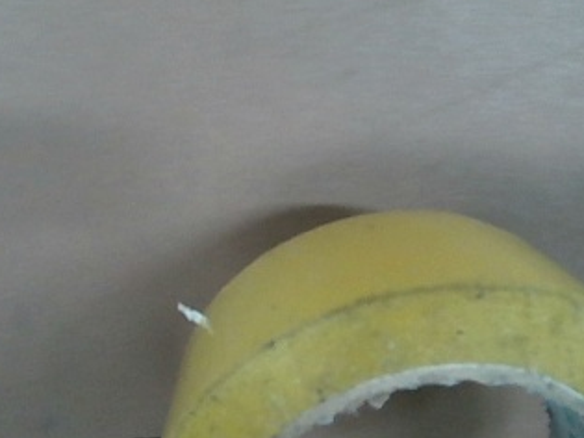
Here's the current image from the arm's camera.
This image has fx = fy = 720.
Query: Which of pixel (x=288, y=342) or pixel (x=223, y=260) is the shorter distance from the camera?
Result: pixel (x=288, y=342)
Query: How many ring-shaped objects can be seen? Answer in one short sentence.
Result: There is one ring-shaped object.
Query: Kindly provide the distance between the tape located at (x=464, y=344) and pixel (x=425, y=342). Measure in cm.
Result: 0.6
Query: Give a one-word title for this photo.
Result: Tape
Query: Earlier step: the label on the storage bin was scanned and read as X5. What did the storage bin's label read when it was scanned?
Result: It read X5.
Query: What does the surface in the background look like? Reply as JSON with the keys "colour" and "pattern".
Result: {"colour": "greyish brown", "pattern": "plain"}
